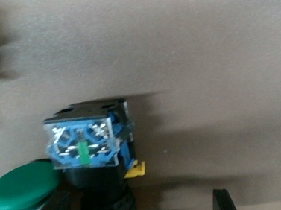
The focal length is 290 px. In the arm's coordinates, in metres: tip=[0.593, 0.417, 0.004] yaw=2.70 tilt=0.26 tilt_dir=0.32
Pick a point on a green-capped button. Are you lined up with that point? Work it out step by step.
Green-capped button: pixel (21, 190)
Spot straight below the gripper: (141, 199)
Offset right in the picture ≈ -0.056 m
Offset up in the picture ≈ 0.016 m
Picture right, in the arm's axes = (cos(yaw), sin(yaw)) = (cos(2.70), sin(2.70)) = (-0.904, 0.427)
Picture up, in the arm's axes = (-sin(yaw), cos(yaw)) = (-0.427, -0.904)
Move = offset right × picture right + offset up × picture up = -0.056 × (-0.904, 0.427) + 0.016 × (-0.427, -0.904) = (0.044, -0.038) m
Target = tip + move = (0.593, 0.417) + (0.044, -0.038) = (0.637, 0.379) m
Distance to move = √(0.044² + (-0.038)²) = 0.058 m
Lined up (within 0.02 m)? 0.058 ≥ 0.02, so no
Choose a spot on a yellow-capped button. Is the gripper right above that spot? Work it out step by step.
Yellow-capped button: pixel (95, 174)
Spot straight below the gripper: (141, 199)
Offset right in the picture ≈ -0.015 m
Offset up in the picture ≈ 0.028 m
Picture right, in the arm's axes = (cos(yaw), sin(yaw)) = (cos(2.70), sin(2.70)) = (-0.904, 0.427)
Picture up, in the arm's axes = (-sin(yaw), cos(yaw)) = (-0.427, -0.904)
Move = offset right × picture right + offset up × picture up = -0.015 × (-0.904, 0.427) + 0.028 × (-0.427, -0.904) = (0.002, -0.032) m
Target = tip + move = (0.593, 0.417) + (0.002, -0.032) = (0.595, 0.385) m
Distance to move = √(0.002² + (-0.032)²) = 0.032 m
Lined up (within 0.02 m)? 0.032 ≥ 0.02, so no
